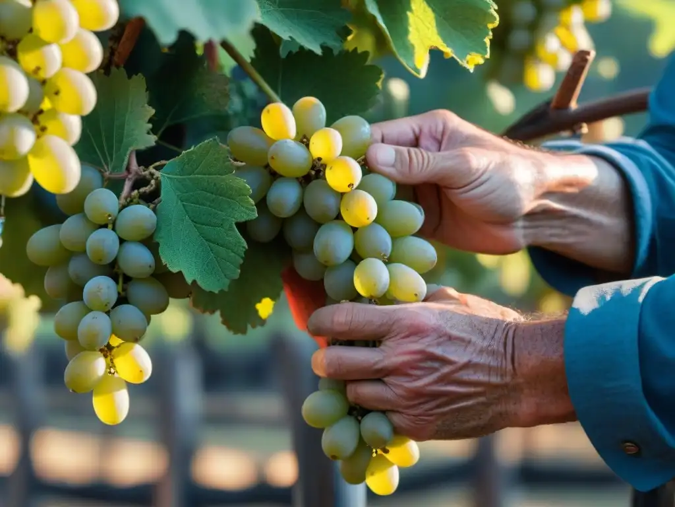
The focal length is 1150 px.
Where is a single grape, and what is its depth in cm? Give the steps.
Location: (55, 165)
Endpoints: (39, 138), (70, 191)
Size in the image = √((70 - 39)² + (191 - 138)²) = 61 px
Actual size ≈ 2.9 cm
Depth = focal length · actual size / size in the image = 1150 · 2.9 / 61 = 54.7 cm
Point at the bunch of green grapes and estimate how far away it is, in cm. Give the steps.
Location: (338, 253)
Endpoints: (303, 100), (392, 491)
Size in the image = √((392 - 303)² + (491 - 100)²) = 401 px
Actual size ≈ 24.1 cm
Depth = focal length · actual size / size in the image = 1150 · 24.1 / 401 = 69.1 cm
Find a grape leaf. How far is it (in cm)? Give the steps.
Location: (203, 216)
Endpoints: (202, 143), (204, 289)
Size in the image = √((204 - 202)² + (289 - 143)²) = 146 px
Actual size ≈ 7.8 cm
Depth = focal length · actual size / size in the image = 1150 · 7.8 / 146 = 61.4 cm
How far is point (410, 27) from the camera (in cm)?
67.5
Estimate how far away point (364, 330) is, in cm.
71.6
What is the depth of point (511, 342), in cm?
78.2
